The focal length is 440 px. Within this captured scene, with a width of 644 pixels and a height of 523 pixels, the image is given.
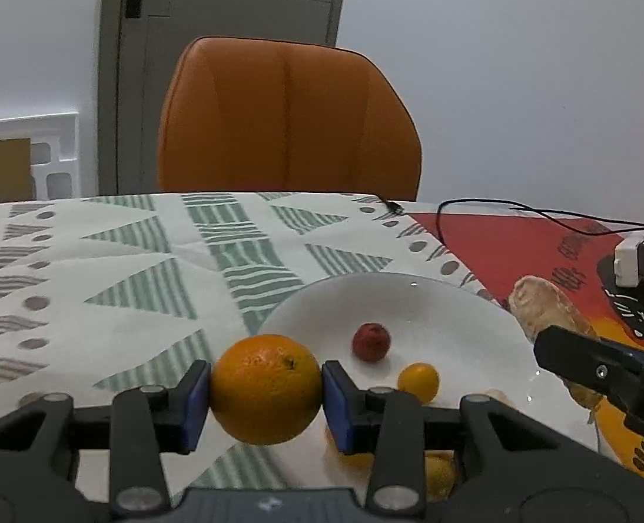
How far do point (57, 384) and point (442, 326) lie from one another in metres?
0.246

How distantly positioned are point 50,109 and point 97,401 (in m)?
1.495

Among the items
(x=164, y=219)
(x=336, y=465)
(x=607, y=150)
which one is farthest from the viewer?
(x=607, y=150)

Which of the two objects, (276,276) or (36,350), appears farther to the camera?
(276,276)

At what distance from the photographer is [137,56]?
51.86 inches

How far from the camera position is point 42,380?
200 millimetres

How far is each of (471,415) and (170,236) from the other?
0.315 metres

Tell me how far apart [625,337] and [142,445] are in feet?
1.559

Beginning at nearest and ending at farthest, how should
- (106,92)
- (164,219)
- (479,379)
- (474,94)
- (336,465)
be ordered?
(336,465) → (479,379) → (164,219) → (474,94) → (106,92)

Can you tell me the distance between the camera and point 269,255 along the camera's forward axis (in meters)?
0.362

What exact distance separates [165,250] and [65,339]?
0.125 m

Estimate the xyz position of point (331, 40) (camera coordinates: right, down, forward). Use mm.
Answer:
(58, -874, 1581)

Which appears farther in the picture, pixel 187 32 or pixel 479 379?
pixel 187 32

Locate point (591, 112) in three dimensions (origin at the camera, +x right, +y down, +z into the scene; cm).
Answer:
(54.7, -29.2, 71.6)

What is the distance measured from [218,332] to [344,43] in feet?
5.102

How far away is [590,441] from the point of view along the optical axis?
0.199 metres

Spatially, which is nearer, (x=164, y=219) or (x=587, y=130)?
(x=164, y=219)

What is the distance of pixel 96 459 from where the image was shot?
175mm

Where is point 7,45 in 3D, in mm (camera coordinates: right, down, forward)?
(-1050, -762, 1078)

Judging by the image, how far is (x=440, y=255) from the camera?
394 mm

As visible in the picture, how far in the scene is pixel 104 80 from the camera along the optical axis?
4.296ft

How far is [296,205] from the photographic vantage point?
1.513 feet

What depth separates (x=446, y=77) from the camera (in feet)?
3.585
